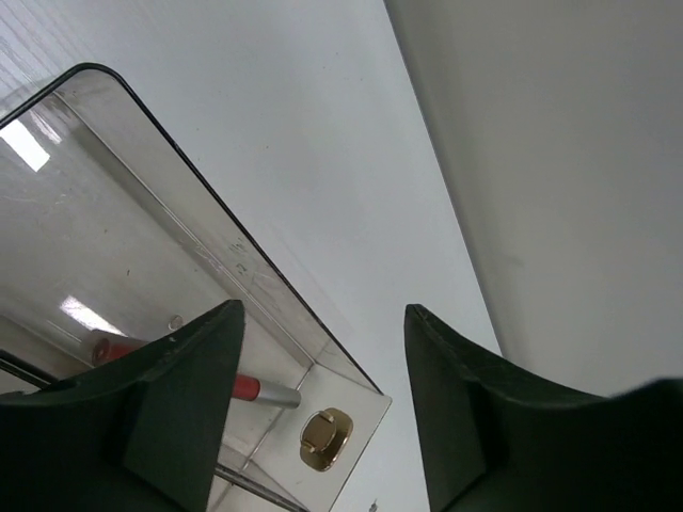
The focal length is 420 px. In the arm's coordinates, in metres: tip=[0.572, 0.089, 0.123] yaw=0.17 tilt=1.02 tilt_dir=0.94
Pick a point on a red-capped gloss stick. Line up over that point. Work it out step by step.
Red-capped gloss stick: pixel (112, 347)
Spot straight below the gripper: (189, 267)
Offset right in the picture ≈ -0.040 m
Offset up in the picture ≈ -0.030 m
Picture right, in the arm's axes = (cos(yaw), sin(yaw)) = (cos(0.17), sin(0.17)) = (0.986, 0.169)
Picture up, in the arm's axes = (-sin(yaw), cos(yaw)) = (-0.169, 0.986)
Move = offset right * picture right + offset up * picture up = -0.040 * (0.986, 0.169) + (-0.030) * (-0.169, 0.986) = (-0.034, -0.036) m
Goal = tip + move = (0.572, 0.089) + (-0.034, -0.036) = (0.538, 0.053) m
Distance to move = sqrt((-0.034)^2 + (-0.036)^2) = 0.050 m
Lined up before moving (within 0.02 m)? 0.050 >= 0.02, so no
